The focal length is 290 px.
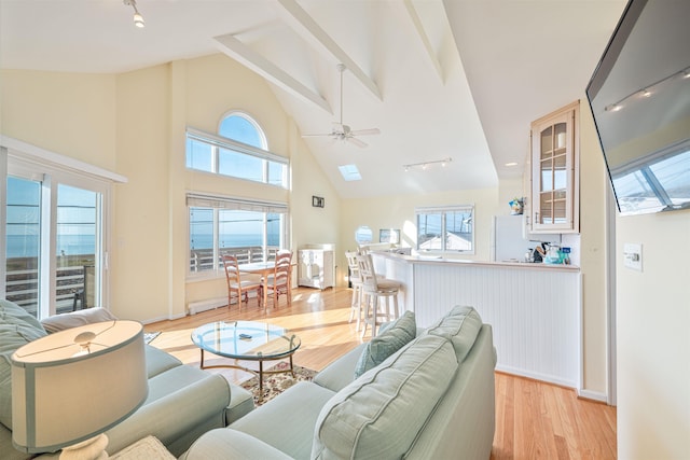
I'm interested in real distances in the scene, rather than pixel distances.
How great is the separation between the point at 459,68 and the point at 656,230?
4.09m

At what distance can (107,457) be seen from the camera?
0.80 metres

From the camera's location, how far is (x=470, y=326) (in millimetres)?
1416

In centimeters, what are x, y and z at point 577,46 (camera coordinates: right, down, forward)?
(137, -108, 170)

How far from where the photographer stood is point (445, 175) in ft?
21.1

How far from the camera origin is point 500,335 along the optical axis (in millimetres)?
2656

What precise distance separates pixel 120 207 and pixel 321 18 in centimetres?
384

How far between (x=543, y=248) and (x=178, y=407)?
169 inches

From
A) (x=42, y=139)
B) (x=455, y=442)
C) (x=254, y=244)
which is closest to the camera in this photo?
(x=455, y=442)

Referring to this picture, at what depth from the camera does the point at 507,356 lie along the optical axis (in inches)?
104

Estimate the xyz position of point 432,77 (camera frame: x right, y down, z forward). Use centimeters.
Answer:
(139, -242, 455)

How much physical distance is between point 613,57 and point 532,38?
33.0 inches

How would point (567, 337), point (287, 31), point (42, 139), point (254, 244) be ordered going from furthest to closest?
point (254, 244) → point (287, 31) → point (42, 139) → point (567, 337)

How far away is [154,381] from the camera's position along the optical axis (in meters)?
1.66

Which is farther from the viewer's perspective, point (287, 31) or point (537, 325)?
point (287, 31)

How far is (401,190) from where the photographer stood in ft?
24.1

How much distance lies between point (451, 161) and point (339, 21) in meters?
3.28

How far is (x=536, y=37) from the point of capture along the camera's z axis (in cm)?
166

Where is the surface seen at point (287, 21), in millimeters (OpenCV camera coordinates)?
(-619, -2244, 3092)

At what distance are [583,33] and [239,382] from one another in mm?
3446

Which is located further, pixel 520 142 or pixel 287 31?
pixel 287 31

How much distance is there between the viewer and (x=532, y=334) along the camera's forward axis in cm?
252

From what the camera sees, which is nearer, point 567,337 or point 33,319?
point 33,319
